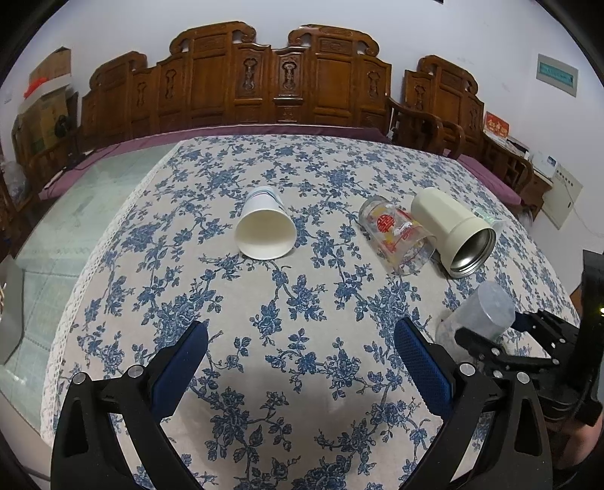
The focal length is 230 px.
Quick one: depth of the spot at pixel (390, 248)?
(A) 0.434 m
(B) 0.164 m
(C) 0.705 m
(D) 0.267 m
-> D
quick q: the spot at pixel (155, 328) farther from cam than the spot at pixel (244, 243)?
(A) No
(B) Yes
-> A
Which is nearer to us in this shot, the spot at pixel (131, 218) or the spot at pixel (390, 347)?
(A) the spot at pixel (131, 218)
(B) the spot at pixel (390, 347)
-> B
